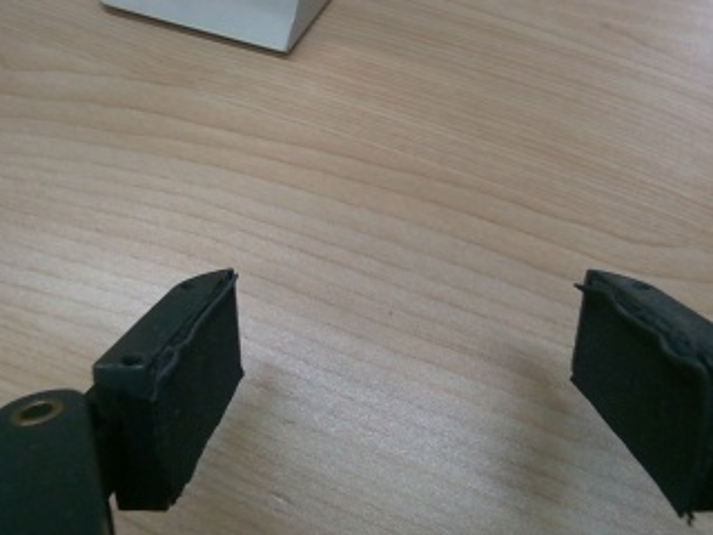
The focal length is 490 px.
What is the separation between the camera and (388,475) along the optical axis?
0.341 feet

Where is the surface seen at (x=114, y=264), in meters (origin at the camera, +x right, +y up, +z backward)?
(-0.064, 0.001, -0.129)

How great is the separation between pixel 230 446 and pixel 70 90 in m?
0.13

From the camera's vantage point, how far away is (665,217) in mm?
136

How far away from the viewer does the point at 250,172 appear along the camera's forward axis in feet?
0.47

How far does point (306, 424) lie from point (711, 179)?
0.451 ft

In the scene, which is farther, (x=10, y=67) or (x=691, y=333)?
(x=10, y=67)

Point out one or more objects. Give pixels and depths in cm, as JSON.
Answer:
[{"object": "book", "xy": [219, 25], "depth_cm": 17.5}]

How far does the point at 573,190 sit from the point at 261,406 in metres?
0.10

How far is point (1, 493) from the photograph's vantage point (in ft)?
0.16

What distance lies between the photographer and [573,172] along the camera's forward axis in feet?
0.47

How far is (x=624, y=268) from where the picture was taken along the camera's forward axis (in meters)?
0.13

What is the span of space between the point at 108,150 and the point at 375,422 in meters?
0.11

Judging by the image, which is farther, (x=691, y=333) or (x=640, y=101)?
(x=640, y=101)

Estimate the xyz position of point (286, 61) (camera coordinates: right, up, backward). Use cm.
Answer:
(-2.4, 7.1, -16.8)

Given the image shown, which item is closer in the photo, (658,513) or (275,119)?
(658,513)

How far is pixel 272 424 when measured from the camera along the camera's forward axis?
0.11 metres

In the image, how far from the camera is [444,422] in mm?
109
